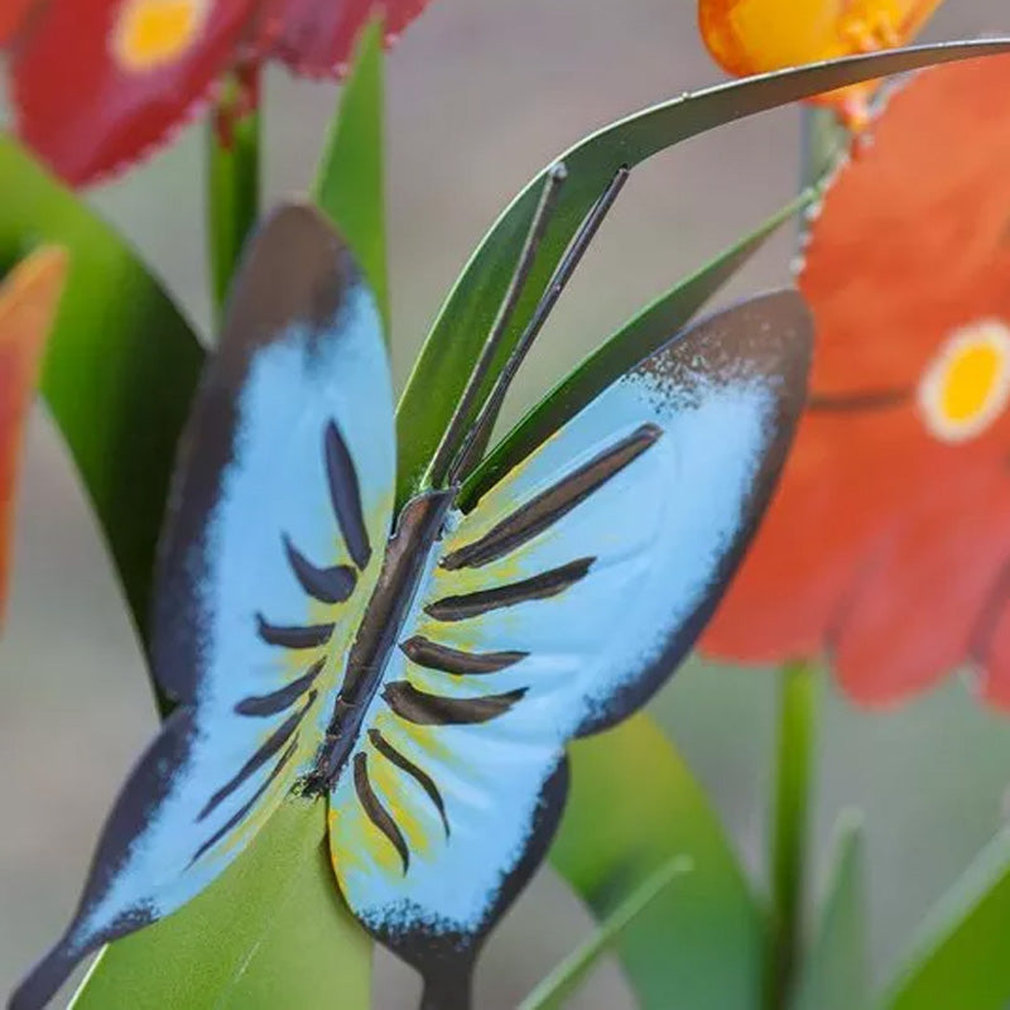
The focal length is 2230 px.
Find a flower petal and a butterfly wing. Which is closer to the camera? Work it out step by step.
Flower petal: at (818, 533), depth ≈ 29.2 cm
Butterfly wing: at (558, 626), depth ≈ 23.4 cm
Depths: 23.4 < 29.2
Closer: butterfly wing
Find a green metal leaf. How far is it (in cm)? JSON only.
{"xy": [623, 354], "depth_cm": 23.1}
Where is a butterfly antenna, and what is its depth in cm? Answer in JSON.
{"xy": [499, 323], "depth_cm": 21.2}
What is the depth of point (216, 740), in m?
0.200
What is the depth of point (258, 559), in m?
0.194
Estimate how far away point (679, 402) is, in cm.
23.2
